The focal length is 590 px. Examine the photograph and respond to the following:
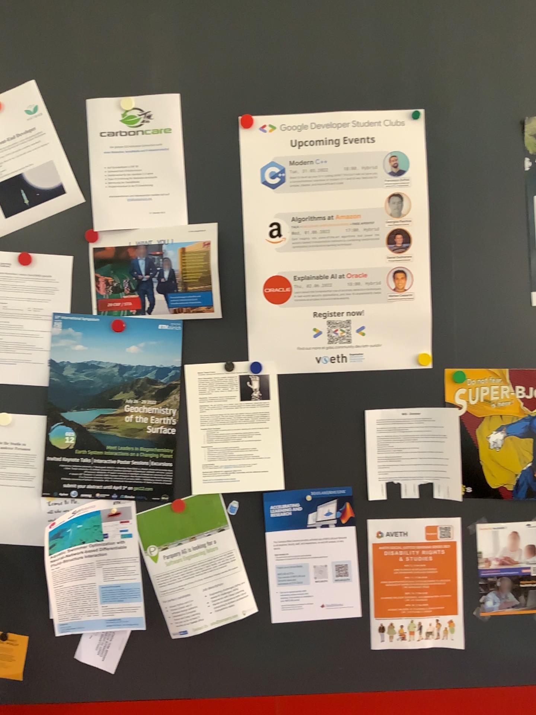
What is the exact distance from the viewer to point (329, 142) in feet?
4.39

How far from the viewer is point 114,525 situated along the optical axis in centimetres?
135

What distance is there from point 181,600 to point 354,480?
18.7 inches

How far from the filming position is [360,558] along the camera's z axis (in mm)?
1354

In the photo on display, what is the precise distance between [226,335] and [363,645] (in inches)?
30.4

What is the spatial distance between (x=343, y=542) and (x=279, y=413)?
12.9 inches

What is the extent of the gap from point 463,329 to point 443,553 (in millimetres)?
510

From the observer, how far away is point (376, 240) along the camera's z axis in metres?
1.34

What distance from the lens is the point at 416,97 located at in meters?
1.34

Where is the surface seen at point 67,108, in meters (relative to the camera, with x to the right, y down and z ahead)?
(-0.45, -0.54, 1.34)

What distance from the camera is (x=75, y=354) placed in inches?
53.2

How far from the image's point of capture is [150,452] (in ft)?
4.44

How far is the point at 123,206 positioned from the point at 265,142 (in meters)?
0.35

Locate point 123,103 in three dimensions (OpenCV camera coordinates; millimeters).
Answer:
(-324, -555, 1340)

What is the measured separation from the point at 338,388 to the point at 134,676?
80 cm

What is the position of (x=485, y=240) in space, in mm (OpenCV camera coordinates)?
(495, -247, 1344)

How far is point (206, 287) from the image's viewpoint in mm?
1323

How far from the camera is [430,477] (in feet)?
4.43
